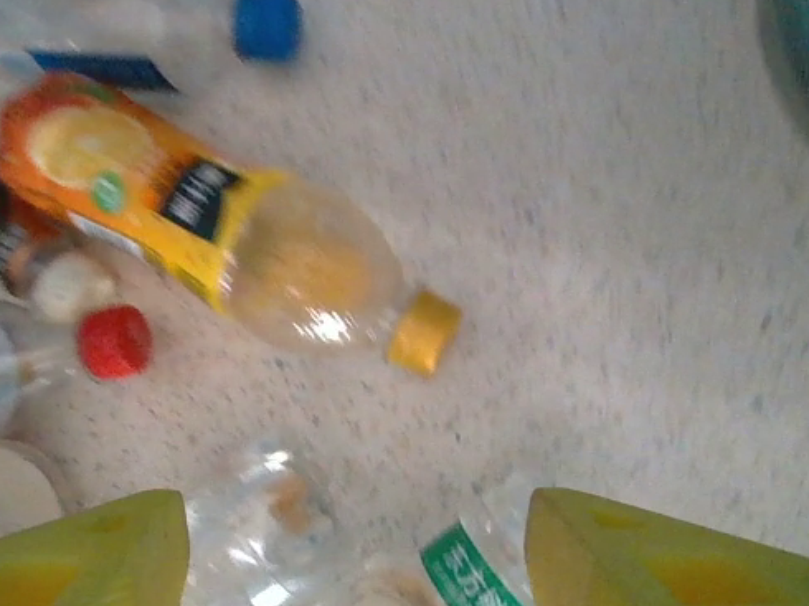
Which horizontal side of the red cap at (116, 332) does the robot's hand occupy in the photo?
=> right
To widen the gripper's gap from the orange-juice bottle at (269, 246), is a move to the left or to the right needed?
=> right
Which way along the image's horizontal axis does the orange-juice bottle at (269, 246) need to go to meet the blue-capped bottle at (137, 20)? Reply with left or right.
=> left
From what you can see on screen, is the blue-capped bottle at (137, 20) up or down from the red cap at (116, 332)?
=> up
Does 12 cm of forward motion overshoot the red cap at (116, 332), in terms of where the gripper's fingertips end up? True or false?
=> false
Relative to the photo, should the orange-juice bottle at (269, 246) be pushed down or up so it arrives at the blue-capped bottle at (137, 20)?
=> up
